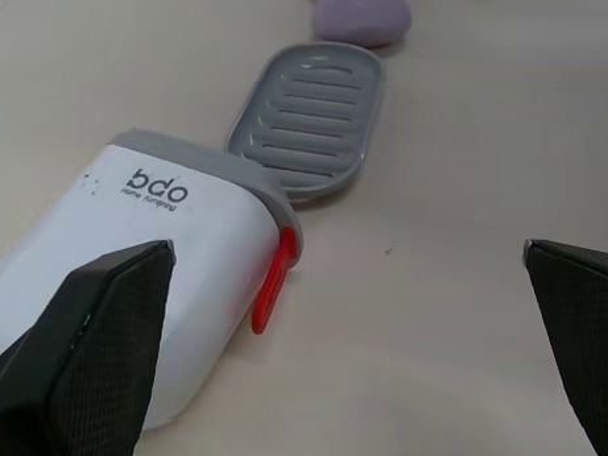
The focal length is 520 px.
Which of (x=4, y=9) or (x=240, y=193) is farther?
(x=4, y=9)

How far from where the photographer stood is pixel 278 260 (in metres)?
0.15

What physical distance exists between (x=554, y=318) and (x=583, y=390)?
14 millimetres

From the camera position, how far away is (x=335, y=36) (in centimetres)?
24.1

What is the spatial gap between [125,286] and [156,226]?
6.3 cm

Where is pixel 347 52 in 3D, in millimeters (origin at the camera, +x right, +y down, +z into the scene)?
(20, -81, 236)

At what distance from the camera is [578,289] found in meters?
0.08

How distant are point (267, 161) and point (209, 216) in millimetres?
56

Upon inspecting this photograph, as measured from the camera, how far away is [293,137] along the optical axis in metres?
0.20

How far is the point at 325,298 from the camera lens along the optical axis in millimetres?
155

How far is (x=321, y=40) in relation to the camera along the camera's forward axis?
25.0 centimetres

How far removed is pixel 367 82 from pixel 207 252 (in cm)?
12.7

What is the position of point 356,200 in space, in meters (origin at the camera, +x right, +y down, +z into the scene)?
(0.018, -0.010, 0.181)

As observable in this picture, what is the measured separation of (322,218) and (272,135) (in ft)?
0.15

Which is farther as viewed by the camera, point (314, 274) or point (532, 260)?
point (314, 274)

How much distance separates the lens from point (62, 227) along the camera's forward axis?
0.14 metres

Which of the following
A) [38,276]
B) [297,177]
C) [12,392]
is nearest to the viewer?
[12,392]

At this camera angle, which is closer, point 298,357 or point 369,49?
point 298,357

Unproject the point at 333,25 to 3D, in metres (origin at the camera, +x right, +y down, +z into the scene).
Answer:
(0.013, -0.095, 0.240)

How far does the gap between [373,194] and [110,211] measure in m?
0.09

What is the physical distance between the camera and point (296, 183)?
0.595 feet

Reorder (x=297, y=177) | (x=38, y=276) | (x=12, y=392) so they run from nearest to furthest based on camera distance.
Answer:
(x=12, y=392), (x=38, y=276), (x=297, y=177)

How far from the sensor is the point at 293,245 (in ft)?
0.51
